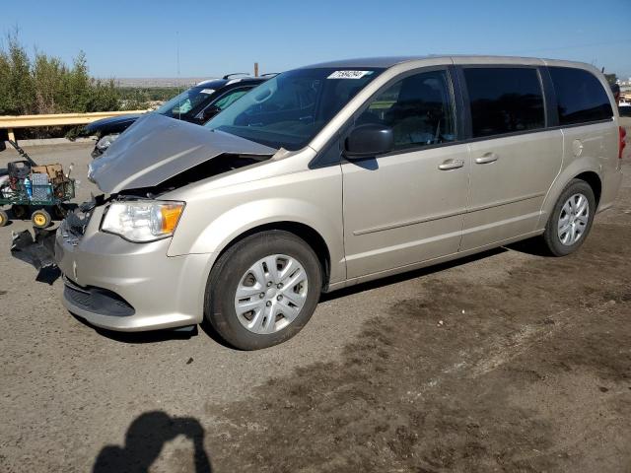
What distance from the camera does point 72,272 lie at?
132 inches

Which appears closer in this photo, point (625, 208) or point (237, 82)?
point (625, 208)

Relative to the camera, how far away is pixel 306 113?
3.96m

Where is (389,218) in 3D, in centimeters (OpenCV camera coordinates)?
(54, -13, 383)

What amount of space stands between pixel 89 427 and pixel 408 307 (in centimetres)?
243

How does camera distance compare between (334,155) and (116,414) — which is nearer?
(116,414)

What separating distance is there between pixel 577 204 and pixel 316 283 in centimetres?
309

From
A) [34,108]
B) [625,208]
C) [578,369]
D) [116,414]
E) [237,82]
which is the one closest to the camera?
[116,414]

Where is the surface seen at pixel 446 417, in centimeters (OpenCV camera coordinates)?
(69, 95, 281)

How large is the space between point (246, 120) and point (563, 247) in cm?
334

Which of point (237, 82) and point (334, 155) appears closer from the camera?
point (334, 155)

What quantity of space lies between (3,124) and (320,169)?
12.6 meters

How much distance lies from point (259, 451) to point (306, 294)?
4.12 feet

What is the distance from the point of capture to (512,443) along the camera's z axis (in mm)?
2613

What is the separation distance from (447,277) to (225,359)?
7.58 ft

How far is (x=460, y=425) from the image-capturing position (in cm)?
275

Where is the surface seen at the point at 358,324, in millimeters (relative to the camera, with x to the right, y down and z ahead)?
(313, 644, 3891)

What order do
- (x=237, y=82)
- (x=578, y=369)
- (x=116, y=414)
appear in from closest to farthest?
(x=116, y=414) < (x=578, y=369) < (x=237, y=82)

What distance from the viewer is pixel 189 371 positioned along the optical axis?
3.24m

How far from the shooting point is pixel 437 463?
2471mm

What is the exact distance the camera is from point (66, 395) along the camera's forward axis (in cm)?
296

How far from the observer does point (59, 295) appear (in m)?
4.32

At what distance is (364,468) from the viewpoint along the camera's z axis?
7.98ft
